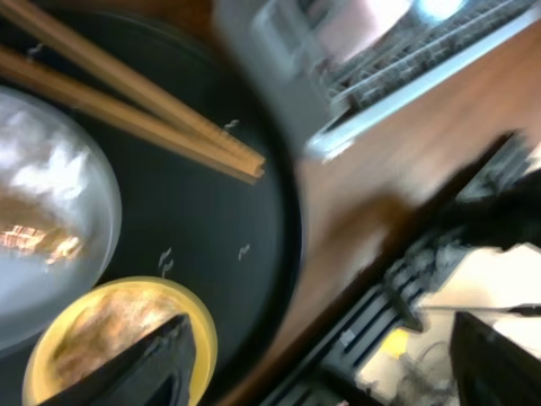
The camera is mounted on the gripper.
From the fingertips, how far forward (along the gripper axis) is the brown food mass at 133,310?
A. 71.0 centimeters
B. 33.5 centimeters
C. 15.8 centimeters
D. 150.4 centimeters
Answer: C.
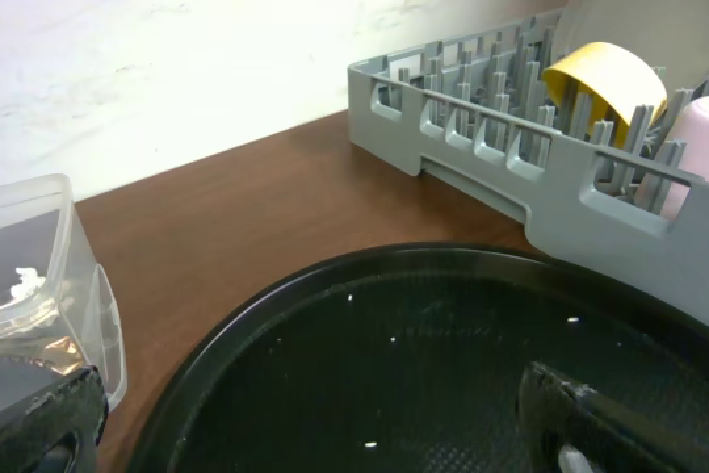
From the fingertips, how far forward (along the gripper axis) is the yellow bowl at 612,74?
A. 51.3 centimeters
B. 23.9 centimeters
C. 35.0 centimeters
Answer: C.
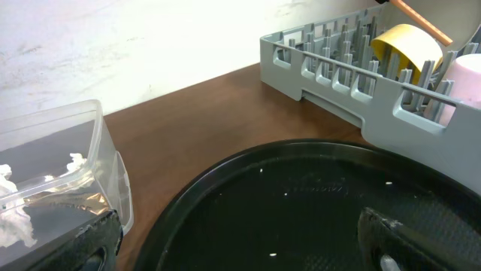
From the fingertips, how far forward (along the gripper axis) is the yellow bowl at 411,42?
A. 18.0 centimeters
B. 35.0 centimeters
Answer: B.
